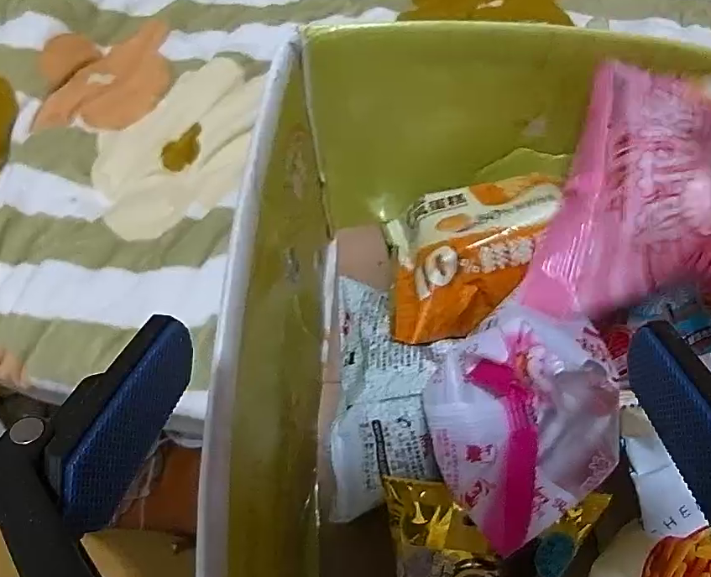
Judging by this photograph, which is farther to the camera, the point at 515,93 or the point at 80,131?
the point at 80,131

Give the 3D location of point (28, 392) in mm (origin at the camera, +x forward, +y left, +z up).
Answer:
(543, 405, -151)

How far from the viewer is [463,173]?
27.3cm

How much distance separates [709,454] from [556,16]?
763 mm

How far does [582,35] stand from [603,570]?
0.804 feet

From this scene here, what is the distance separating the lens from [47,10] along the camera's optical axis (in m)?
0.648

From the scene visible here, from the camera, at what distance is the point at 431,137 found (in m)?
0.254

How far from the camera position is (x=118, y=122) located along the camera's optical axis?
2.053 feet

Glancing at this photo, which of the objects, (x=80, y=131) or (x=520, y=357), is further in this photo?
(x=80, y=131)

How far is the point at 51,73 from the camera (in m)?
0.637

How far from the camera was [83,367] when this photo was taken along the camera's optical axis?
50.3 cm

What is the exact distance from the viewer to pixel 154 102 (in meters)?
0.636

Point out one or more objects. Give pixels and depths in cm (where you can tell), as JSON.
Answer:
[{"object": "green cardboard box", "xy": [463, 82], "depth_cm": 22.6}, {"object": "pink snack bag", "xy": [665, 216]}]

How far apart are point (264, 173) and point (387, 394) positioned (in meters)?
0.106

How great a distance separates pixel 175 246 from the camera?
0.553m

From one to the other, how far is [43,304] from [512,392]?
551 millimetres

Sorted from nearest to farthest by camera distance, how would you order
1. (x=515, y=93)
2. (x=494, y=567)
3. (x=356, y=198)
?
(x=494, y=567), (x=515, y=93), (x=356, y=198)

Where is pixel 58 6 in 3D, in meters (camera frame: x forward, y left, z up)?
(0.657, 0.511, 0.427)
